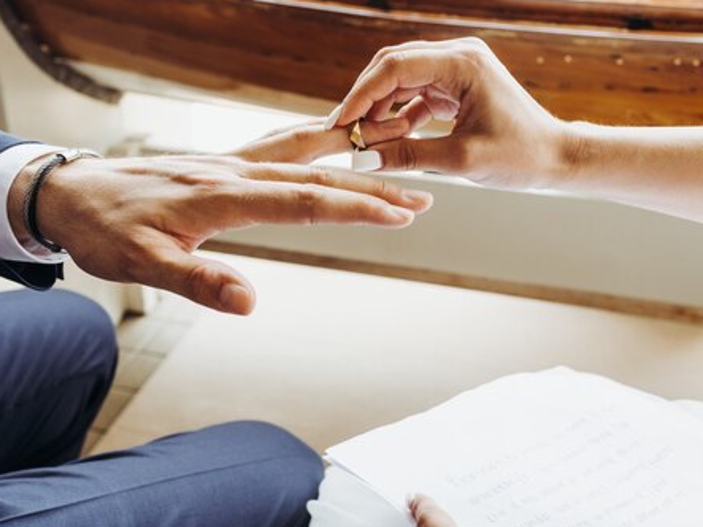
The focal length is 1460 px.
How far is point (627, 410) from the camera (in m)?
0.781
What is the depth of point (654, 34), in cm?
96.5
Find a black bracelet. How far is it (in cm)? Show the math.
Position in the image: (37, 191)
Endpoints: (30, 235), (65, 150)
Span in pixels = √((65 − 30)² + (235 − 150)²) = 92 px
Actual span ≈ 4.9 cm
Distance from the camera = focal length × actual span / span in pixels = 1460 × 4.9 / 92 = 77.8 cm
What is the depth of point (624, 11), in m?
0.969
